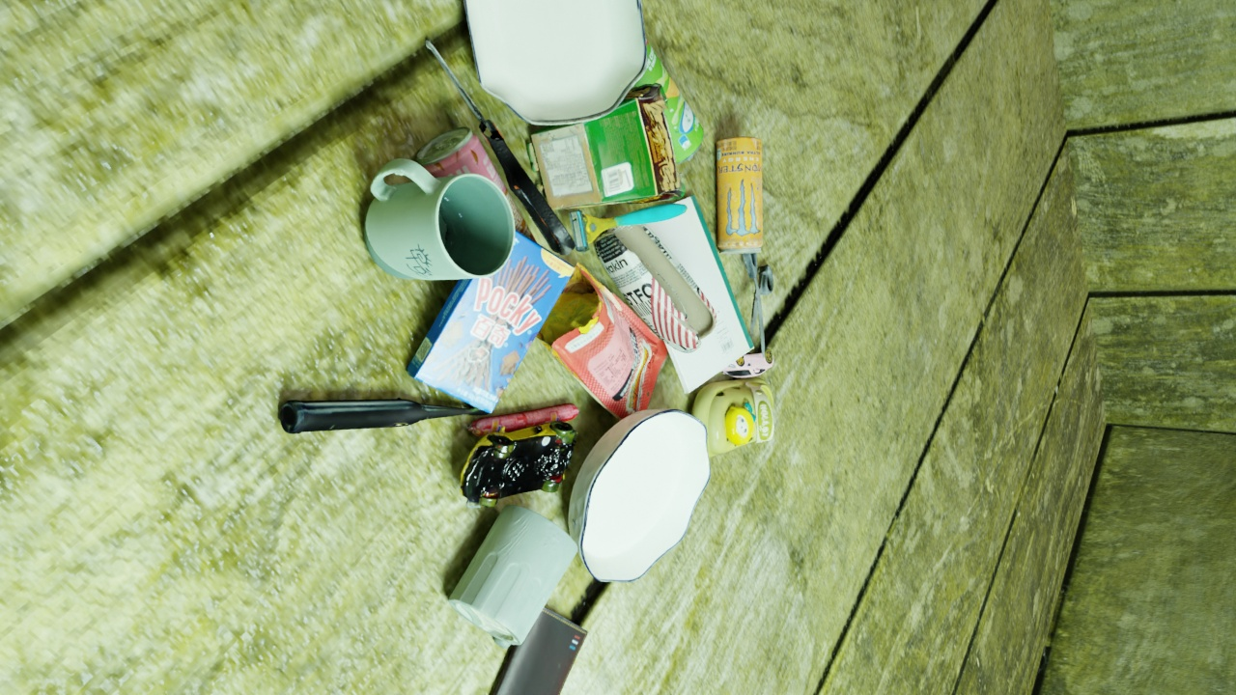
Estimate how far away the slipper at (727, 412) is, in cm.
115.1
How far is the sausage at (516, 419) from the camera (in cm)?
88.4
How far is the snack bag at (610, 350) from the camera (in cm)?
95.4
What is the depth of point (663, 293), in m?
0.94
